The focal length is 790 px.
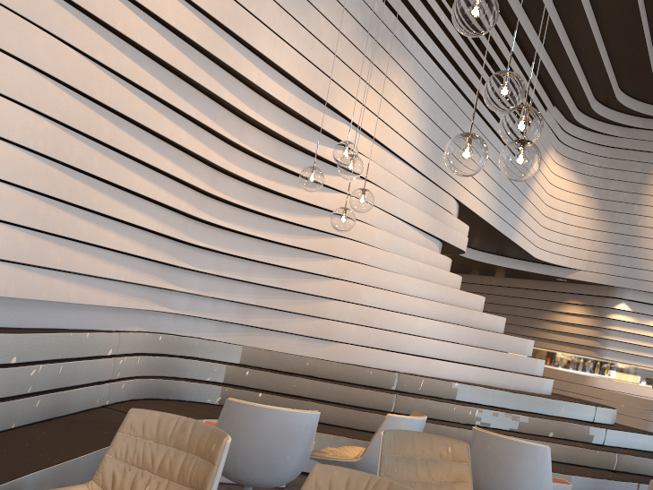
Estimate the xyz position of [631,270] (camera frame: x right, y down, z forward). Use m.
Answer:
(5.21, 0.44, 13.69)

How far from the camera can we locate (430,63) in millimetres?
7945

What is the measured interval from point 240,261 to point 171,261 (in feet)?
2.78

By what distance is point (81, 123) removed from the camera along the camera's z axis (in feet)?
13.5

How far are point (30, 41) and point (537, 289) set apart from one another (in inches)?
515

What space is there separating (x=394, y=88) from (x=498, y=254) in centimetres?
730

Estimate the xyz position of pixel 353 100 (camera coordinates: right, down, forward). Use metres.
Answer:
(0.21, -1.15, 6.57)

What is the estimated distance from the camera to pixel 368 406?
22.2 feet

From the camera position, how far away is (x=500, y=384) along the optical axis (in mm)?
7680

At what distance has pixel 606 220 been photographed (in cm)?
1389

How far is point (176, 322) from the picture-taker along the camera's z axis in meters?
6.33

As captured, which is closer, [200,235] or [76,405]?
[76,405]

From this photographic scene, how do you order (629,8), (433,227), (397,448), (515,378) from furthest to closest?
(629,8) → (433,227) → (515,378) → (397,448)

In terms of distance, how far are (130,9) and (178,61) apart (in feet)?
1.64

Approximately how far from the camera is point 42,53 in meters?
3.75

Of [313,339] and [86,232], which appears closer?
[86,232]

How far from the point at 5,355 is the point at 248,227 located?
104 inches

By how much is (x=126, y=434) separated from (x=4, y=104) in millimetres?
1581

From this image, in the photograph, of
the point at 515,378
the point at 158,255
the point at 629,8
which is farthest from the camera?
the point at 629,8

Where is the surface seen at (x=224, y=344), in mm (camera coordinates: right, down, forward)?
(-862, 838, 6598)

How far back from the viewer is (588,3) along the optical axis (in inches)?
409

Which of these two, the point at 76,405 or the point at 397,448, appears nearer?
the point at 397,448

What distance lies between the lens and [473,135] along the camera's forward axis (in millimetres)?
3107
